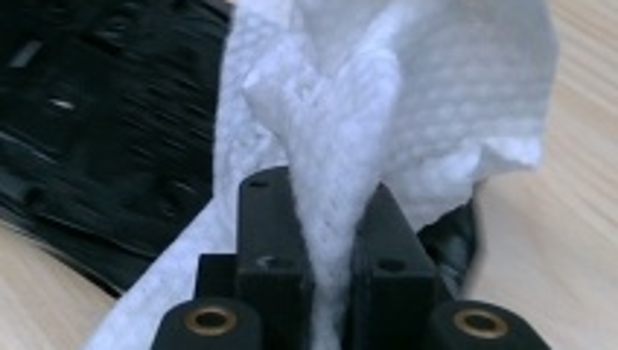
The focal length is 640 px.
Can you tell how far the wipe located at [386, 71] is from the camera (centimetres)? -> I'd say 8.8 centimetres.
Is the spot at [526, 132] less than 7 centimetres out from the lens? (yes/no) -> No
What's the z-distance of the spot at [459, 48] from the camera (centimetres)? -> Somewhere near 10.0 centimetres.
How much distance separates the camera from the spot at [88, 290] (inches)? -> Around 5.4 inches.
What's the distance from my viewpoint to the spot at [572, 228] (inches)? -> That's 6.1 inches.
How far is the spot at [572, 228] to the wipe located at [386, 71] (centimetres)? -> 8.9 centimetres or so.
